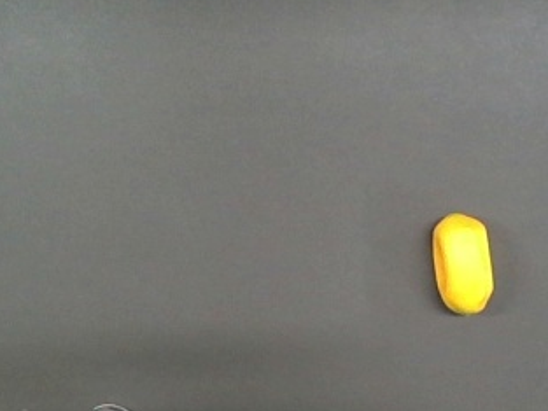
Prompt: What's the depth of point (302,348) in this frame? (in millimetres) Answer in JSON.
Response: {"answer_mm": 583}

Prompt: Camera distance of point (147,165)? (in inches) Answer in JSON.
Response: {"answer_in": 23}

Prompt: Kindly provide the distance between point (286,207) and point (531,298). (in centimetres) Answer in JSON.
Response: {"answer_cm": 22}

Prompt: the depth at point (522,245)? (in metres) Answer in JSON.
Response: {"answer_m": 0.55}

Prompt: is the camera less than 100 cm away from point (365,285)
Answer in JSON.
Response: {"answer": true}

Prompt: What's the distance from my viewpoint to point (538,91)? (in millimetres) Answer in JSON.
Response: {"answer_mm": 537}

